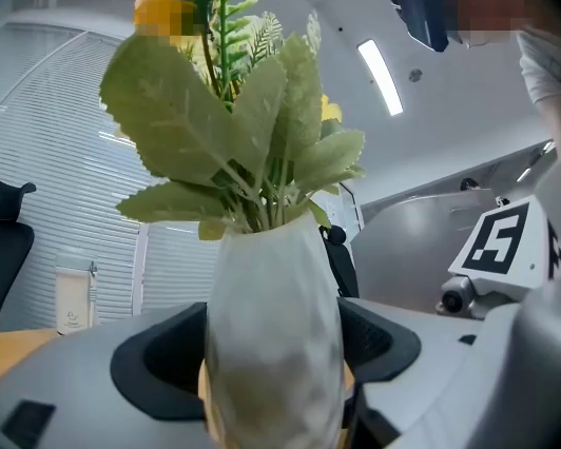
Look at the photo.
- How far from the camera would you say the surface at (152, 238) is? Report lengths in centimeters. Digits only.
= 53.1
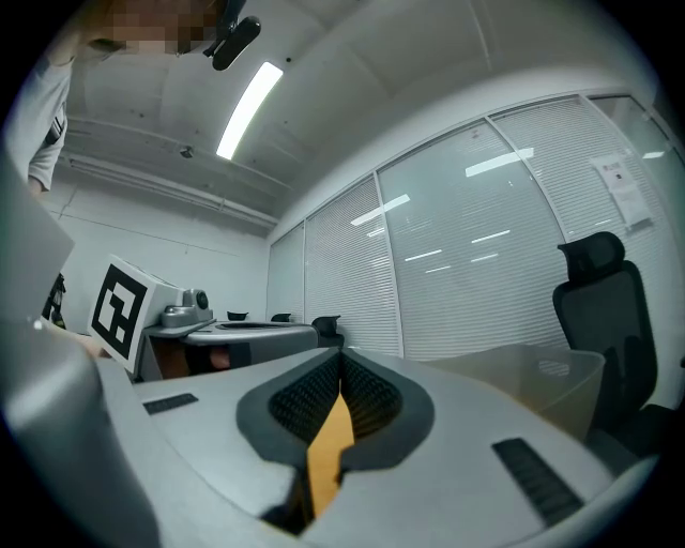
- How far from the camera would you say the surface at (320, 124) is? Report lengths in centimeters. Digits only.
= 186.0
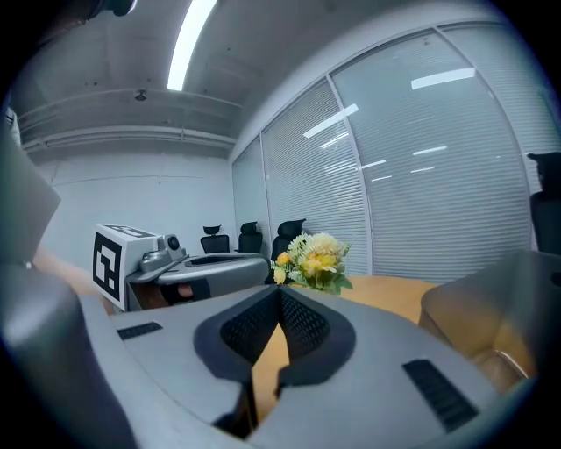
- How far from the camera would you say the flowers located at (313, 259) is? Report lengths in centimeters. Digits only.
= 24.8
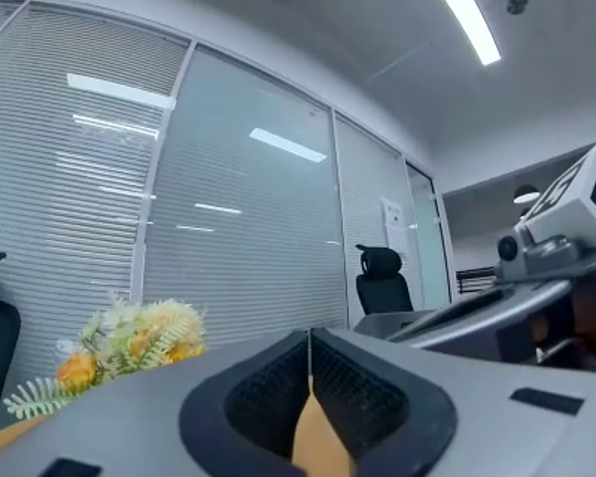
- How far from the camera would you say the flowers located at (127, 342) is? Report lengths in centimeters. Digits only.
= 15.4
